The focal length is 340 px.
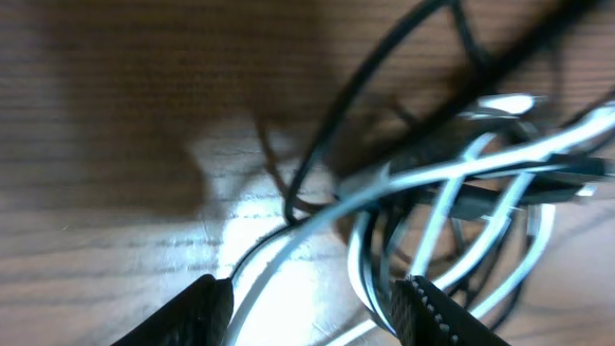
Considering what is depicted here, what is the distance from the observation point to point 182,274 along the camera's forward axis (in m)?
0.12

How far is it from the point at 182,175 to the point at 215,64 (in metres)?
0.04

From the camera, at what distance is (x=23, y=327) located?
0.11 m

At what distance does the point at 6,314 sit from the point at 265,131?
98mm

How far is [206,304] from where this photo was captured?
3.32 inches

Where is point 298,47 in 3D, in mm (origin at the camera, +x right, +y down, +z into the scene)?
(-3, -38, 105)

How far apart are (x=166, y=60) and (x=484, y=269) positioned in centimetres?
16.1

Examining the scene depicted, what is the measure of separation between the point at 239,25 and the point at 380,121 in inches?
2.22

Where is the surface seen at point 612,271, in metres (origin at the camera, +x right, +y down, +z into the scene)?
(0.184, 0.059, 0.201)

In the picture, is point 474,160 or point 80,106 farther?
point 474,160

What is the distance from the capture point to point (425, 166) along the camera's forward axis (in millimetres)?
124

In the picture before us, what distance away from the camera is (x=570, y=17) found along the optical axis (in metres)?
0.13

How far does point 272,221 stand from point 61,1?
0.280ft

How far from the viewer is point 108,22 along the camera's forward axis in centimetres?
8.9

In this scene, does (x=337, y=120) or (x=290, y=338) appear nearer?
(x=337, y=120)

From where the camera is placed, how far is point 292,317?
14.0 cm

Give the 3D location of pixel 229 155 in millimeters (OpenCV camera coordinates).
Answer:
(-25, -6, 110)

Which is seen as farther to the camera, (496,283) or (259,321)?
(496,283)

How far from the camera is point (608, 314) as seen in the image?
0.22 m

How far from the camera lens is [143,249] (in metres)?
0.11

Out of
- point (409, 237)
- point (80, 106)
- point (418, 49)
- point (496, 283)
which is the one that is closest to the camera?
point (80, 106)

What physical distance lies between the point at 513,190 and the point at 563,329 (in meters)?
0.15

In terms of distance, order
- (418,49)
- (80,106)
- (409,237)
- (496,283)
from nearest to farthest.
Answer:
(80,106) → (418,49) → (409,237) → (496,283)
